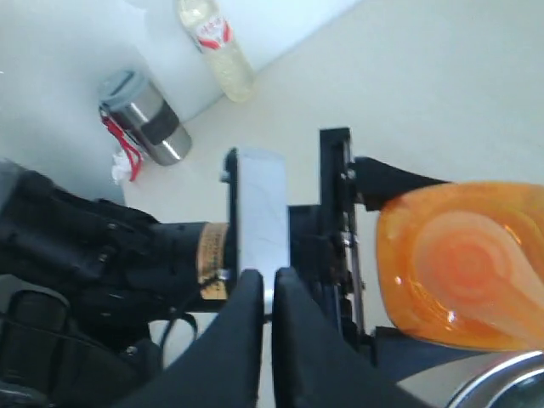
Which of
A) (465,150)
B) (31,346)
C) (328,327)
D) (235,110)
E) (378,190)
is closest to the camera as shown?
(328,327)

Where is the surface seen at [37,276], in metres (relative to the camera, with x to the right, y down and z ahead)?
(-0.142, 0.055, 0.258)

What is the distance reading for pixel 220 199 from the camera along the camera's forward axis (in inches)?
23.98

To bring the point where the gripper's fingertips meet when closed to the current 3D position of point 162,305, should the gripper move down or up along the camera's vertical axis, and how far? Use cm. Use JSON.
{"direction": "down", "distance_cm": 4.2}

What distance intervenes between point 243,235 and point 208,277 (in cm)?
5.2

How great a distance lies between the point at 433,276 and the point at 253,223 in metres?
0.085

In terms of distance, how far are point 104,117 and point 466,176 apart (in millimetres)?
527

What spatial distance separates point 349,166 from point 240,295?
0.552 ft

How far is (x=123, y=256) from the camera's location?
257mm

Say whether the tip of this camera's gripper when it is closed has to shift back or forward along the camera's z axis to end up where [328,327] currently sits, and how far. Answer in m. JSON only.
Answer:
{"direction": "back", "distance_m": 0.035}

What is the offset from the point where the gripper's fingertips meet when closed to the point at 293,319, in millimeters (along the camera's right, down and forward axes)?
(5, -4, -32)

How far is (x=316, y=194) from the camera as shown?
21.10 inches

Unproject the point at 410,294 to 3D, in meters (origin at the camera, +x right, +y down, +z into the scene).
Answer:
(0.064, 0.050, 0.195)

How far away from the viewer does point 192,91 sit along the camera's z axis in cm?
75.5

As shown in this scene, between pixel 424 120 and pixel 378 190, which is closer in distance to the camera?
pixel 378 190

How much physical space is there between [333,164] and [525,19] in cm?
49.6

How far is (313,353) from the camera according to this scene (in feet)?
0.248

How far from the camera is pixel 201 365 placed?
71 mm

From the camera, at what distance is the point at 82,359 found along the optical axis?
363 mm

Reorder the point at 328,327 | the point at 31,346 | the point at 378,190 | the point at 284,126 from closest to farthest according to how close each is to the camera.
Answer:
the point at 328,327 < the point at 378,190 < the point at 31,346 < the point at 284,126

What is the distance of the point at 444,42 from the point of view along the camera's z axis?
624 millimetres

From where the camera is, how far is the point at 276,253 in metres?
0.203

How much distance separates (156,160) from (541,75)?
56.7cm

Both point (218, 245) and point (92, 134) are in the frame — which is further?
point (92, 134)

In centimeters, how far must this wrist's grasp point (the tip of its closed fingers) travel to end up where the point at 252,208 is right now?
8.8

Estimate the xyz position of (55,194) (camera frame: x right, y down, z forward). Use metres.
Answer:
(-0.130, 0.005, 0.255)

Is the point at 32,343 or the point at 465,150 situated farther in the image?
the point at 465,150
